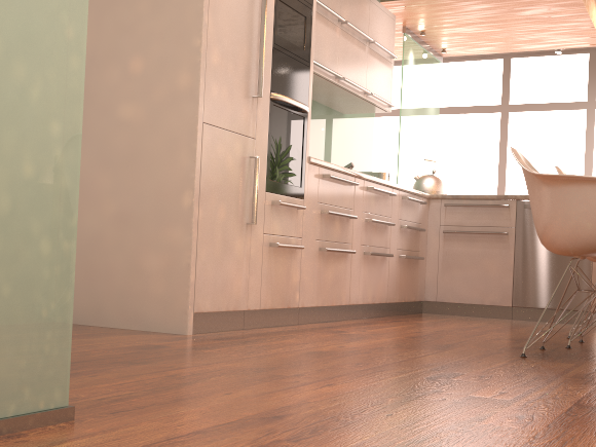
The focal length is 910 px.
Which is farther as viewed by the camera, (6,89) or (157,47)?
(157,47)

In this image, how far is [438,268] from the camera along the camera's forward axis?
22.7 ft

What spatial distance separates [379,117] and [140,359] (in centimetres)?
1015

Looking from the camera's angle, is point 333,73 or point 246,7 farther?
point 333,73

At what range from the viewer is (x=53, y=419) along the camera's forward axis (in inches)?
64.2

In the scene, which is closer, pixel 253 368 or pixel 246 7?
pixel 253 368

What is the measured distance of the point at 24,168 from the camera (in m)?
1.56

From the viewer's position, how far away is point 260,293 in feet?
14.4

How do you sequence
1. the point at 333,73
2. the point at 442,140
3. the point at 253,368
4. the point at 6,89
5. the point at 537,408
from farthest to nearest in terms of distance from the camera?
1. the point at 442,140
2. the point at 333,73
3. the point at 253,368
4. the point at 537,408
5. the point at 6,89

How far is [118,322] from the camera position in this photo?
3.90 metres

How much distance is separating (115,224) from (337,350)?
1171mm

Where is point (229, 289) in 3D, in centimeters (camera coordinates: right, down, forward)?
(-31, 30, 409)

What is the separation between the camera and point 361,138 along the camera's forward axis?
7.67 m

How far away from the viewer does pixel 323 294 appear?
5.12 metres

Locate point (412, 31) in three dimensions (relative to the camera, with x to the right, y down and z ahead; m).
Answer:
(1.09, -1.85, 8.96)

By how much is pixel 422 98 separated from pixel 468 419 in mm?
7618

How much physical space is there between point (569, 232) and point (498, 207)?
312 cm

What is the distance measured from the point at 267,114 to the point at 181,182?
2.53 ft

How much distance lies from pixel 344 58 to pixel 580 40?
3.86m

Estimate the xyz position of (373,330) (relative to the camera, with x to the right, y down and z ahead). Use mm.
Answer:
(384, 551, 4718)

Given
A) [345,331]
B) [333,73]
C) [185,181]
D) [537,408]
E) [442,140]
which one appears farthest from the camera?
[442,140]

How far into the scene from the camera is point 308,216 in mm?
4902

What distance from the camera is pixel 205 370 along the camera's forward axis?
259cm
